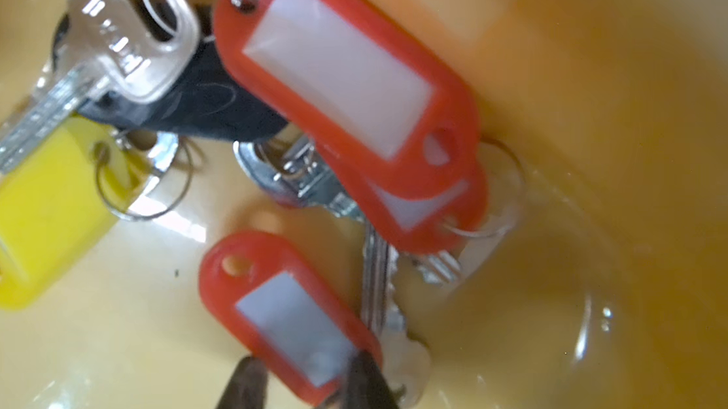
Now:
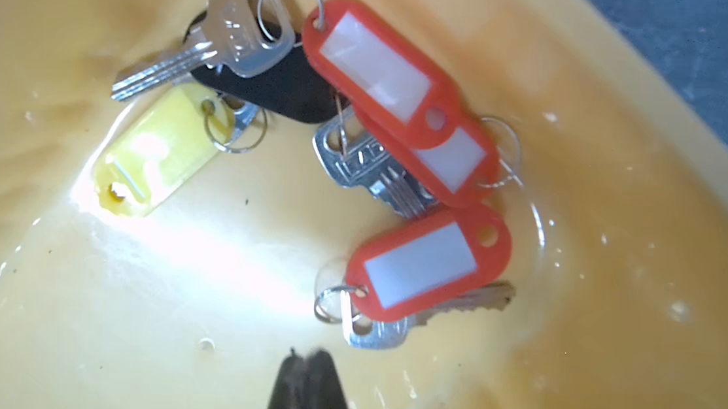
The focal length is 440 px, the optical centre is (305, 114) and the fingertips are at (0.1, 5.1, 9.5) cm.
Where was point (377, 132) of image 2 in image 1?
[340, 172]
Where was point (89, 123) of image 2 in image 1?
out of view
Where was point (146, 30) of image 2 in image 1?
out of view
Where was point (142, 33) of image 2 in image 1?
out of view
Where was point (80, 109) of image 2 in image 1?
out of view
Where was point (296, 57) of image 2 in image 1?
[210, 58]
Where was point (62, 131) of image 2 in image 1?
out of view
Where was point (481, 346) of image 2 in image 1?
out of view
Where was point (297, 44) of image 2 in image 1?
[208, 39]
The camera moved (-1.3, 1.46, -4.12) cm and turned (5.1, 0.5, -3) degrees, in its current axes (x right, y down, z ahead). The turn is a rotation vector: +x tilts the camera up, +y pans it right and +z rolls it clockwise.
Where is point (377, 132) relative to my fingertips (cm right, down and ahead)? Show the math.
Match in image 1: (340, 172)
Lens distortion: small
With the camera's turn undone = (340, 172) rotated by (-5.1, -0.5, 3) degrees = (333, 214)
Disparity in y = 214 - 132 = 82 px
Pixels from centre = 214 - 114 = 100 px
Depth = (focal length * move down - pixels from centre * move ahead) / disparity = (440 * 1.46 - 100 * (-4.12)) / 82 = (642.4 - (-412)) / 82 = 1054.4 / 82 = 12.9 cm
Right of the camera = (x - centre x) * depth / focal length = (377 - 305) * 12.9 / 440 = 2.1 cm
Down from the camera = (y - centre y) * depth / focal length = (132 - 114) * 12.9 / 440 = 0.5 cm
From the fingertips = (right, down, depth) - fingertips = (2.1, 0.5, 12.9) - (0.1, 5.1, 9.5) = (2.0, -4.6, 3.4) cm
Between the fingers? no
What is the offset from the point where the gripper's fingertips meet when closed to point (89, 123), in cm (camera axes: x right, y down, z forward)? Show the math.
Match in image 1: out of view, so can't triangulate
Depth by eye ~ 12.7 cm
Right of the camera = (x - centre x) * depth / focal length = (89 - 305) * 12.7 / 440 = -6.2 cm
Down from the camera = (y - centre y) * depth / focal length = (123 - 114) * 12.7 / 440 = 0.3 cm
From the fingertips = (right, down, depth) - fingertips = (-6.2, 0.3, 12.7) - (0.1, 5.1, 9.5) = (-6.3, -4.8, 3.2) cm
Between the fingers? no
